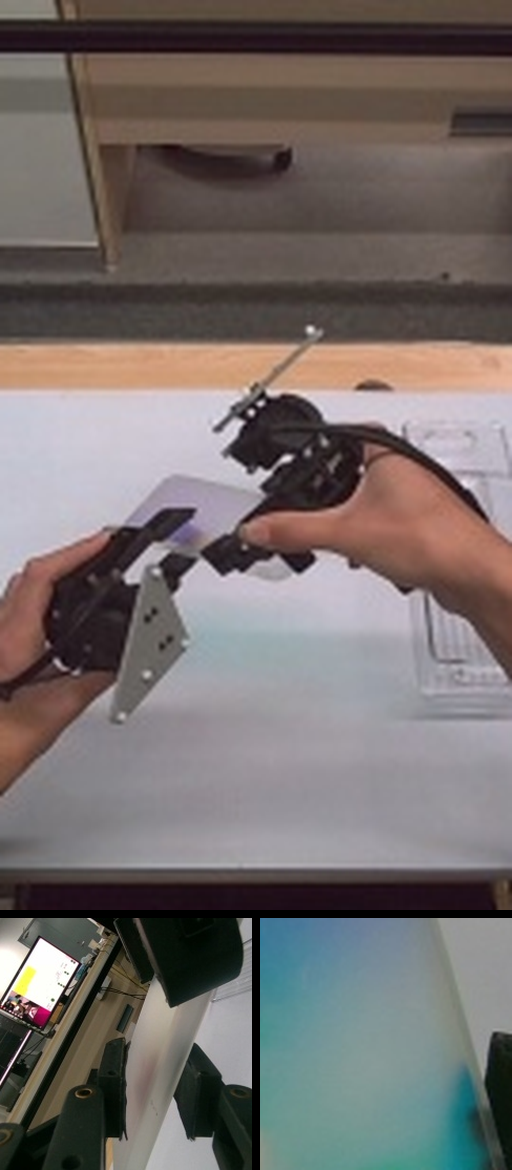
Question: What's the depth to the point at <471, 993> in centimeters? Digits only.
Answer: 29.3

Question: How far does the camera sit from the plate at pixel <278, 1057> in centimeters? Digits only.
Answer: 8.5

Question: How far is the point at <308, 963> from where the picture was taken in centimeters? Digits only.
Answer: 9.4

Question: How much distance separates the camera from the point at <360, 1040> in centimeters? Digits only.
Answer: 8.9

